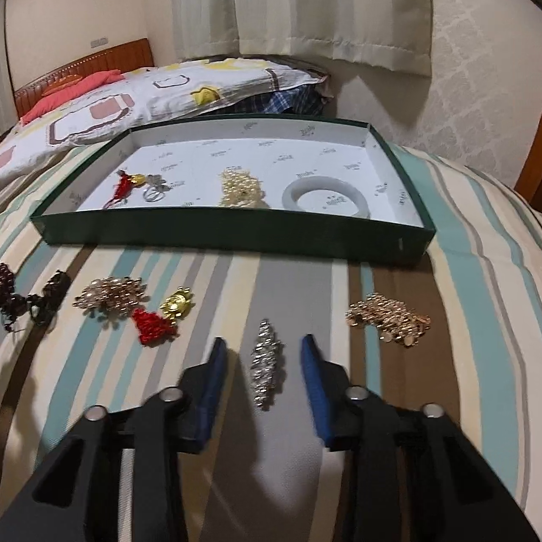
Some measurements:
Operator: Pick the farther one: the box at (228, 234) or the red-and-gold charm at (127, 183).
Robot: It's the red-and-gold charm.
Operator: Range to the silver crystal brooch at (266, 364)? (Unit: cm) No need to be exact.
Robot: Close to 12 cm.
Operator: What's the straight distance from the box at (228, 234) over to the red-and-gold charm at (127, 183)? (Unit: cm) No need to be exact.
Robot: Approximately 15 cm.
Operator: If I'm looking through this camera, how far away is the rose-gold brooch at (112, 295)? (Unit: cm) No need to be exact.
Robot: 14 cm from the camera.
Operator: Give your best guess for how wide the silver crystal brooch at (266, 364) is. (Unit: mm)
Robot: It measures about 13 mm.
